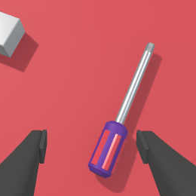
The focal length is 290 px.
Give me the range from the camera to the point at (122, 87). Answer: The point at (122, 87) has a depth from the camera of 27.8 cm.
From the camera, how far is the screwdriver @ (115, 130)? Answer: Seen from the camera, the screwdriver @ (115, 130) lies at a depth of 24.5 cm.
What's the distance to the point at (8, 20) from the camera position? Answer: In this image, the depth of the point at (8, 20) is roughly 26.7 cm.
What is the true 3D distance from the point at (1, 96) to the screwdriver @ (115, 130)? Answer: Measured point to point, the point at (1, 96) and the screwdriver @ (115, 130) are 11.2 cm apart.
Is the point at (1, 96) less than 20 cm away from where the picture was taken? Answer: Nope
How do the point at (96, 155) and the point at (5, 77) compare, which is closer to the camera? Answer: Of the point at (96, 155) and the point at (5, 77), the camera is closer to the point at (96, 155).
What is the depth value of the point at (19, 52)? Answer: The depth of the point at (19, 52) is 28.6 cm.
